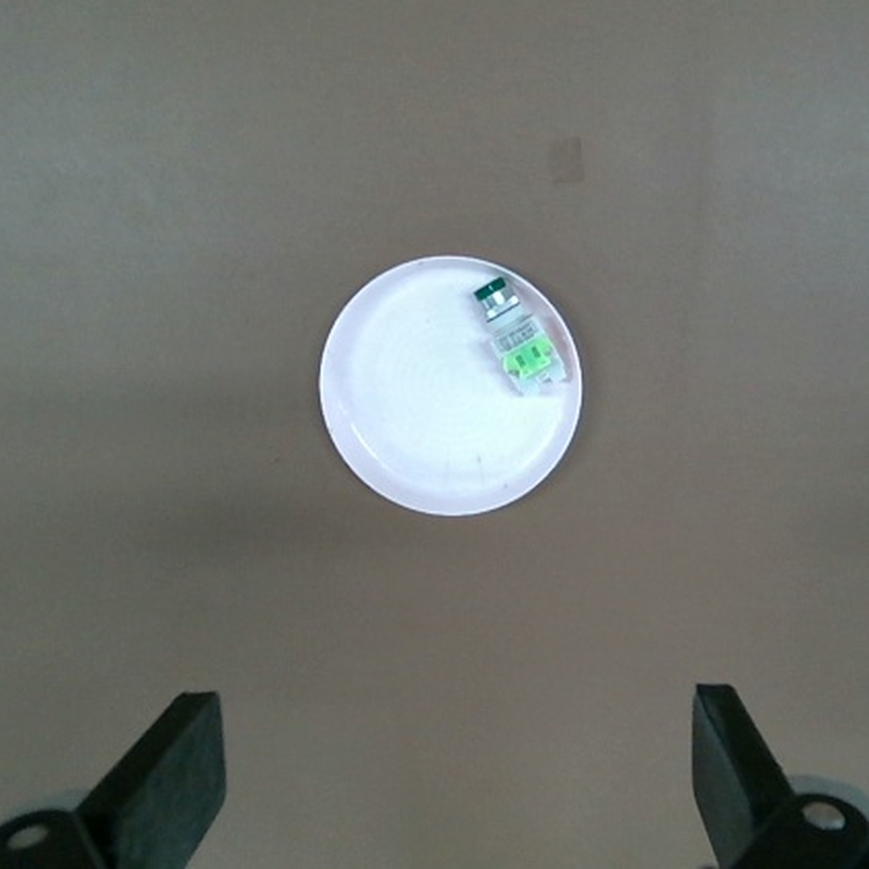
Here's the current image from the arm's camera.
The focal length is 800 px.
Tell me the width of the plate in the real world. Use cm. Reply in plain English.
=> The width across the plate works out to 18.6 cm.
